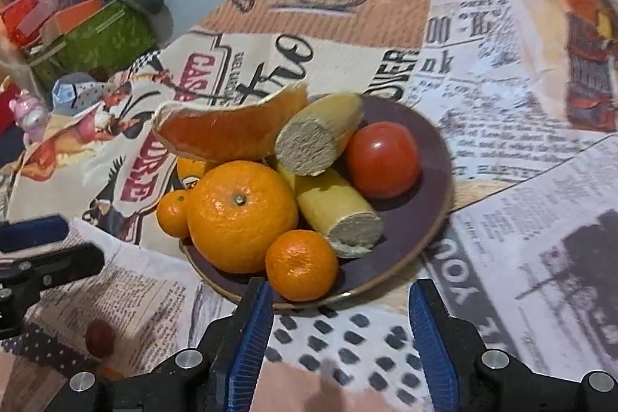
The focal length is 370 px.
**Question:** Horizontally in the photo, is the path from the red tomato located at (384, 163) to the orange wedge to the right or to the left?
[A] left
[B] right
**Answer:** [A] left

**Question:** Which direction on screen, down or up, brings the dark round plate located at (414, 217) to the orange wedge?
[A] up
[B] down
**Answer:** [A] up

**Question:** To reach the red tomato located at (384, 163), which way would the large orange located at (241, 206) need to slide across the image, right or left?
[A] right
[B] left
**Answer:** [A] right

**Question:** To reach the large orange located at (241, 206), which way would the dark round plate located at (414, 217) need to slide across the image, right or left?
[A] left
[B] right
**Answer:** [A] left

**Question:** Relative to the orange wedge, is the large orange located at (241, 206) up or down in the image?
[A] down
[B] up
**Answer:** [A] down

**Question:** From the small orange located at (301, 258), in which camera directions and by how much does the red tomato located at (384, 163) lie? Left/right, up/down, forward/back please.
[A] left: 46 mm, down: 50 mm, forward: 38 mm
[B] right: 46 mm, down: 50 mm, forward: 38 mm
[C] right: 46 mm, up: 50 mm, forward: 38 mm
[D] left: 46 mm, up: 50 mm, forward: 38 mm
**Answer:** [C] right: 46 mm, up: 50 mm, forward: 38 mm

**Question:** Is the red tomato located at (384, 163) too wide to go between the gripper's fingers at their full opening of 25 mm?
[A] No
[B] Yes
**Answer:** [B] Yes

**Question:** Is the small orange located at (301, 258) slimmer than 20 mm?
[A] No
[B] Yes
**Answer:** [A] No

